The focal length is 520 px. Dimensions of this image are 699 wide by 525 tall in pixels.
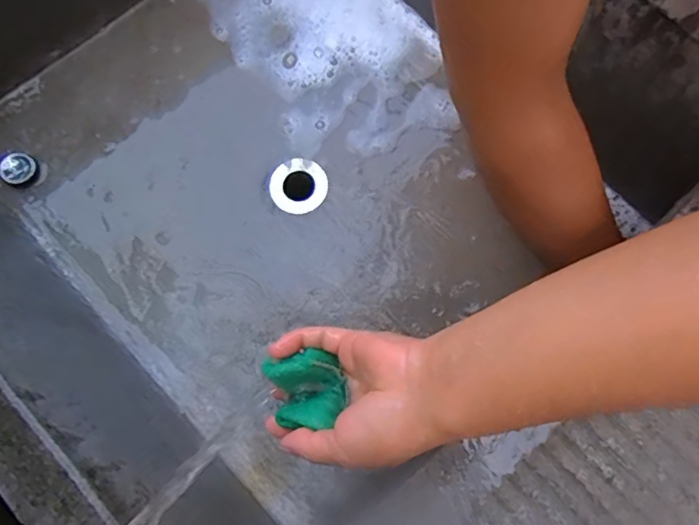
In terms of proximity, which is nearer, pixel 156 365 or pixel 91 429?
pixel 91 429

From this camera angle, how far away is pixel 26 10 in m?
0.525

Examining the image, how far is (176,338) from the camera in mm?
510

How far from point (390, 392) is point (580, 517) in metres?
0.152

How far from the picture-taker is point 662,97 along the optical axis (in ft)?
1.298

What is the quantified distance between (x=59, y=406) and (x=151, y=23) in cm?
43.7

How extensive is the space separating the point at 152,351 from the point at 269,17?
380 millimetres

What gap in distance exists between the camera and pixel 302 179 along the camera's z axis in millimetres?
556

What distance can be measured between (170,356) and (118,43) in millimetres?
348

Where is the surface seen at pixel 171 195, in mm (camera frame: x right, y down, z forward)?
(-183, -69, 548)

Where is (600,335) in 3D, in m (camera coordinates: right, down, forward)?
(0.112, 0.032, 0.227)

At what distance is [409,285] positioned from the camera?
0.511 m

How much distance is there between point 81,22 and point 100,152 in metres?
0.143

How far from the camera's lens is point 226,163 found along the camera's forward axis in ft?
1.822

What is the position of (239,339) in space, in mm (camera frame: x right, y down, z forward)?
(-105, 74, 510)

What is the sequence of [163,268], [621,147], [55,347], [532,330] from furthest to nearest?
[163,268]
[621,147]
[55,347]
[532,330]

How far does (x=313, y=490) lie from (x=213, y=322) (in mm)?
181

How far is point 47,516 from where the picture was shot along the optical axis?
290 millimetres

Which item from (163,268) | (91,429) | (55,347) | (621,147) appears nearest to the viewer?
(91,429)

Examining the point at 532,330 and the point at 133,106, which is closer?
the point at 532,330

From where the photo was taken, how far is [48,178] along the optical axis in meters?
0.555

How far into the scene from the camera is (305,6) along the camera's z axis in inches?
23.13

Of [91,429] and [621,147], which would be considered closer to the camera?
[91,429]
